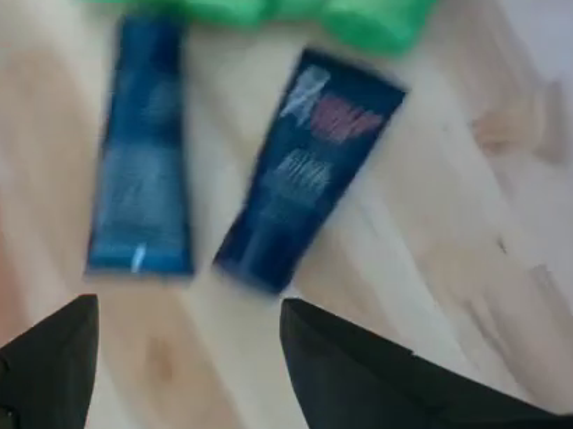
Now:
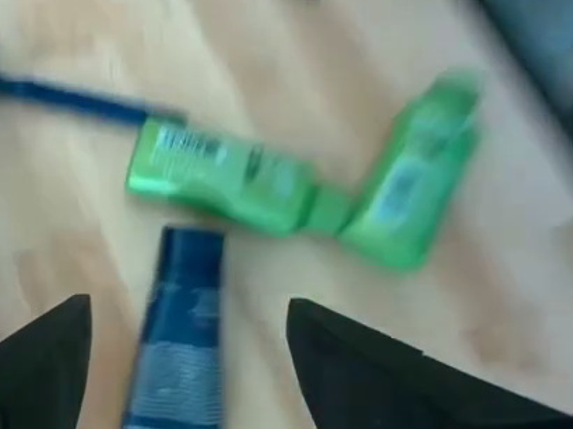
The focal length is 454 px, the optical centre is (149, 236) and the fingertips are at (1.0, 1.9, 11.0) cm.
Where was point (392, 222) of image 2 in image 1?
out of view
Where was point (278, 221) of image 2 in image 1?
[246, 3]
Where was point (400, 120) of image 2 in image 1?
out of view
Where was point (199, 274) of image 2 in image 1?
[158, 61]
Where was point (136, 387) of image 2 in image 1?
[101, 196]
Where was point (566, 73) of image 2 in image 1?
out of view
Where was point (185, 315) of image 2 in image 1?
[143, 110]
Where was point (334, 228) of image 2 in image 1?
[314, 4]
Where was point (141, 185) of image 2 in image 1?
out of view
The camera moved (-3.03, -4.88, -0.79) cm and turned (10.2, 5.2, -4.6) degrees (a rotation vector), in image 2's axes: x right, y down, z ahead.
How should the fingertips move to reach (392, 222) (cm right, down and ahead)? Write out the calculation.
Match in image 1: out of view, so can't triangulate
Depth ≈ 19.6 cm
Right of the camera = (x - centre x) × depth / focal length = (392 - 149) × 19.6 / 454 = 10.5 cm
Down from the camera = (y - centre y) × depth / focal length = (222 - 236) × 19.6 / 454 = -0.6 cm
Offset = (right, down, depth) - fingertips = (10.5, -0.6, 19.6) - (1.0, 1.9, 11.0) = (9.5, -2.5, 8.6) cm
Between the fingers? no
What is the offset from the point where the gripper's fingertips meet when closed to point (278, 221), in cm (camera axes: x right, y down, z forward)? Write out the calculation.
Match in image 1: (246, 3)
Lens distortion: small
Without the rotation = (246, 3) rotated by (-10.2, -5.2, 4.6) degrees = (212, 106)
Disparity in y = 106 - 221 = -115 px
Pixels from centre = 106 - 236 = -130 px
Depth = (focal length × move down - pixels from centre × move ahead) / disparity = (454 × (-4.88) - (-130) × (-0.79)) / (-115) = (-2215.52 - 102.7) / (-115) = -2318.22 / (-115) = 20.2 cm
Right of the camera = (x - centre x) × depth / focal length = (278 - 149) × 20.2 / 454 = 5.7 cm
Down from the camera = (y - centre y) × depth / focal length = (221 - 236) × 20.2 / 454 = -0.7 cm
Offset = (right, down, depth) - fingertips = (5.7, -0.7, 20.2) - (1.0, 1.9, 11.0) = (4.7, -2.6, 9.2) cm
Between the fingers? no
